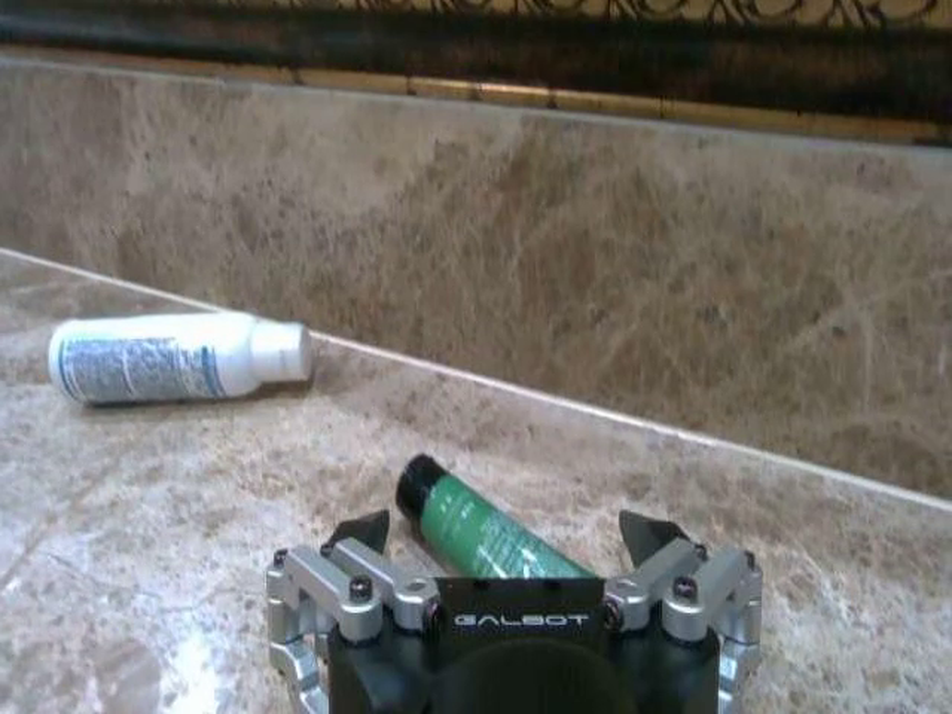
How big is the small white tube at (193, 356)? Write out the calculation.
Physical size ≈ 14.2 cm
Endpoints: (49, 363), (311, 351)
Size in pixels = √((311 − 49)² + (363 − 351)²) = 262 px
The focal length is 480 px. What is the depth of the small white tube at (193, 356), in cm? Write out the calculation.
Distance from the camera = focal length × physical size / size in pixels = 480 × 14.2 / 262 = 26.0 cm
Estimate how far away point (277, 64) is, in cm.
27.2
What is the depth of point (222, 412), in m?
0.285
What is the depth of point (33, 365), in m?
0.319
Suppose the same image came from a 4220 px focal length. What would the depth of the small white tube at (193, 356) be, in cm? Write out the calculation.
Distance from the camera = focal length × physical size / size in pixels = 4220 × 14.2 / 262 = 228.7 cm
